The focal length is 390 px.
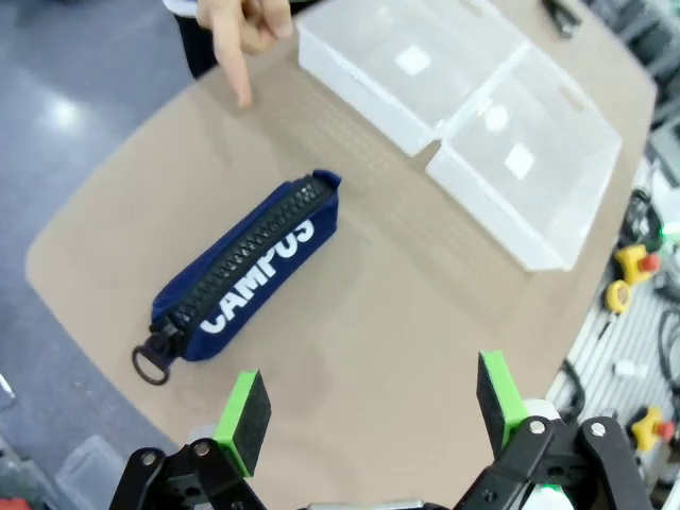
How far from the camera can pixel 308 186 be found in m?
0.333

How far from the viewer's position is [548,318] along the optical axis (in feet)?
1.520

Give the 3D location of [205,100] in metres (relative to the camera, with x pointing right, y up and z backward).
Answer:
(-0.164, 0.194, -0.417)

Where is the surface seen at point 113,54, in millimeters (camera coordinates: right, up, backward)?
(-1021, 921, -1327)

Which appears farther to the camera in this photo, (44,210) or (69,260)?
(44,210)

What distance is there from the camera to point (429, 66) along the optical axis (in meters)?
0.499

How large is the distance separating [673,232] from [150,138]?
107.1 centimetres

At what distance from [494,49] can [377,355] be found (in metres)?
0.496

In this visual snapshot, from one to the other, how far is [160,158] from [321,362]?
0.940 feet

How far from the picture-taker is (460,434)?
40.6cm

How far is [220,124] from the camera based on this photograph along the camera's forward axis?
1.361 ft

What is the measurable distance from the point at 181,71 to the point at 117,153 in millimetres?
1273

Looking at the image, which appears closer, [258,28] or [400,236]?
[258,28]

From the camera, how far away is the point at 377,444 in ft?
1.258

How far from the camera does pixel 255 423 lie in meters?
0.120

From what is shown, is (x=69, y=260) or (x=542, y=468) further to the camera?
(x=69, y=260)

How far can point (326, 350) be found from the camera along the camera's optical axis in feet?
1.289
